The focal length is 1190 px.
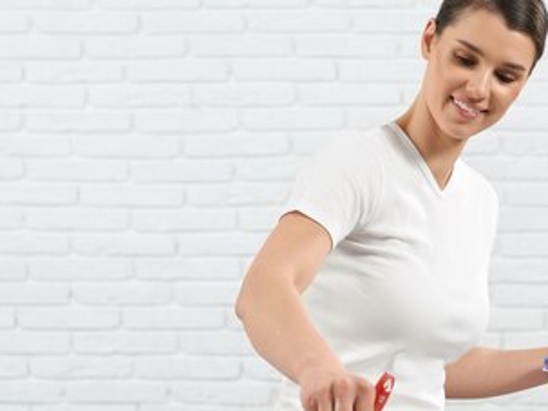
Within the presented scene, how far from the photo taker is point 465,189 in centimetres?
178

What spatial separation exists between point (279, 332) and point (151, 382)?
7.62 feet

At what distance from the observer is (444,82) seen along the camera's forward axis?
65.6 inches

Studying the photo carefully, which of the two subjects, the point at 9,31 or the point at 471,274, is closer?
the point at 471,274

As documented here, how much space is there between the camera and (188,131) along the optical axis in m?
3.66

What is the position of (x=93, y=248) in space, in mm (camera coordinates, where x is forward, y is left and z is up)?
(3669, 546, -133)

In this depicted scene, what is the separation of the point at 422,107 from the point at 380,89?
192cm

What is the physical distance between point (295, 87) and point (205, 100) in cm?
28

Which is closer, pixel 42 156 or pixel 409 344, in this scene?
pixel 409 344

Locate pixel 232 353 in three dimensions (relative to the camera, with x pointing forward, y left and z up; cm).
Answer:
(362, 13, -45)

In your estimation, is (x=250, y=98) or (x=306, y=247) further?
(x=250, y=98)

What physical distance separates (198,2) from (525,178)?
1.13m

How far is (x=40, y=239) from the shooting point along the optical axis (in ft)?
12.1

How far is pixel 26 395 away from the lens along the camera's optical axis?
3669 mm

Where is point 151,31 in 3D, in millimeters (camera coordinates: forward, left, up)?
(3682, 370, 525)

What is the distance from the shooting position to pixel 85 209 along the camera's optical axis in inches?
145

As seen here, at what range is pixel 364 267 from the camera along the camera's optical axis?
5.39 feet

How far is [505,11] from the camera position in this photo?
1632mm

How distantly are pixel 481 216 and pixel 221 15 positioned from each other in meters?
2.01

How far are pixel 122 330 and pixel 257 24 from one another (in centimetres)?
101

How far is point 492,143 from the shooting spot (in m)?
3.58
